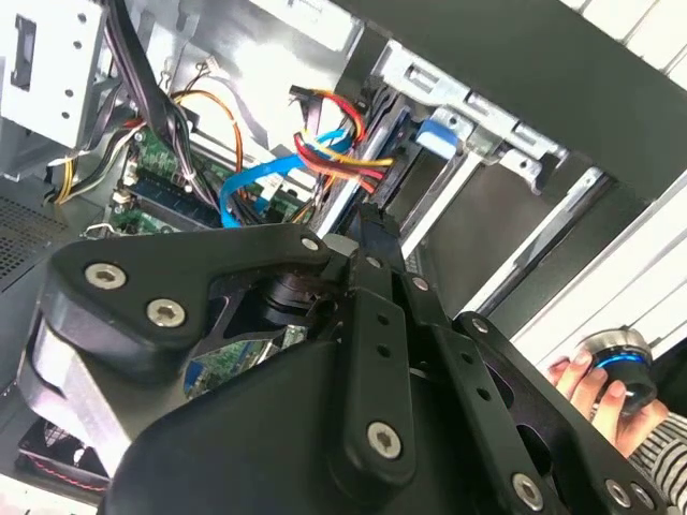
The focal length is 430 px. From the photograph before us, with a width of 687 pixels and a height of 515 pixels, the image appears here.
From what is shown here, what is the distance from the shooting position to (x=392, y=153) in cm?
18.6

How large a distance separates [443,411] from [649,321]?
435mm

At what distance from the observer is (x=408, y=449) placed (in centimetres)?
6.3

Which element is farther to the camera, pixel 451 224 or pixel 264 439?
pixel 451 224

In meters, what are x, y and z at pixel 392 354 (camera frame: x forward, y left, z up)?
(0.082, -0.010, -0.019)

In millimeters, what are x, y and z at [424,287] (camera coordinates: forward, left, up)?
(127, -25, -9)

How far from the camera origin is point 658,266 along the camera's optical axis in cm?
38.2

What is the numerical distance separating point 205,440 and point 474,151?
0.161 meters

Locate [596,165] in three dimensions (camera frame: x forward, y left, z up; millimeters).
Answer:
(162, -98, 35)

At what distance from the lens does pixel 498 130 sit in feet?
0.530

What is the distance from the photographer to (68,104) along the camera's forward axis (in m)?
0.175

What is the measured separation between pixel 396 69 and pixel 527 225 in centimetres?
11.9

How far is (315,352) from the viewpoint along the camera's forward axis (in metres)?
0.083

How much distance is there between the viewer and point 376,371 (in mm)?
75

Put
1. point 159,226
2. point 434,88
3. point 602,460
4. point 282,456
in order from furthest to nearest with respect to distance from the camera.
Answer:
point 159,226
point 434,88
point 602,460
point 282,456

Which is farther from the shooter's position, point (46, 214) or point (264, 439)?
point (46, 214)

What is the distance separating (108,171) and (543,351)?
451 mm

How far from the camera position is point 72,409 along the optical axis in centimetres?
7.1

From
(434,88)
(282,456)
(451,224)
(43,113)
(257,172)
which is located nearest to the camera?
(282,456)

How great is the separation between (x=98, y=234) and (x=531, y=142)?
0.340 m

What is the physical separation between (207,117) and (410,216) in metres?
0.208

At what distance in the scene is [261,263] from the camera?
97 millimetres

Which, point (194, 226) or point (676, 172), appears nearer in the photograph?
point (676, 172)
